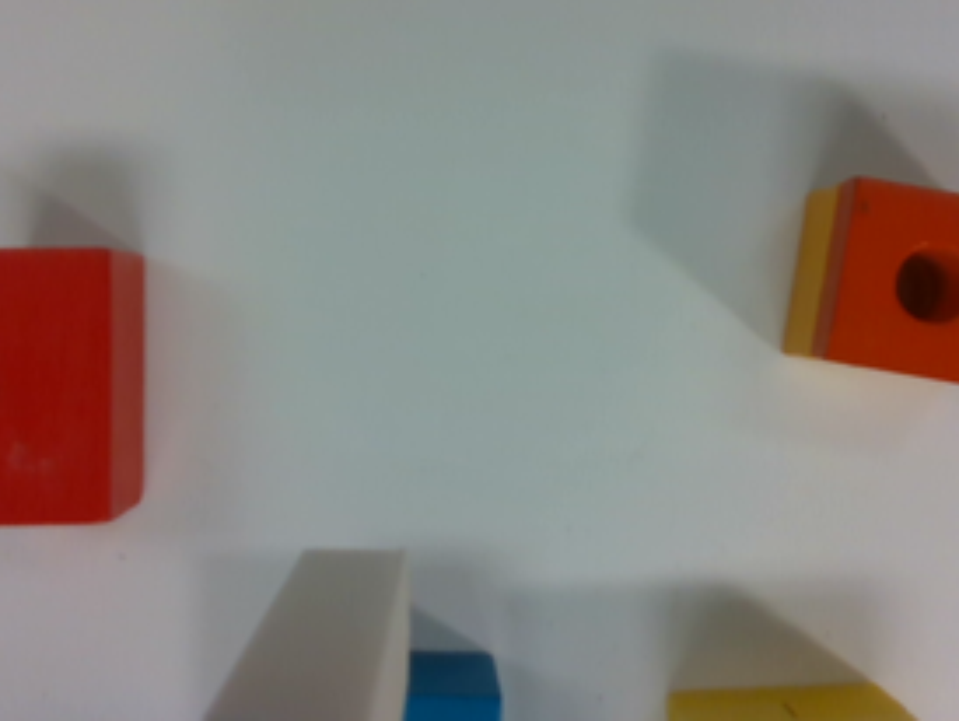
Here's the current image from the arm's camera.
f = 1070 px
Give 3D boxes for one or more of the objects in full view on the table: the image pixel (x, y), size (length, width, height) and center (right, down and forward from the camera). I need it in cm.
1. yellow block: [820, 208], [3.8, 0.3, 1.9], [7.6, -2.0, 24.9] cm

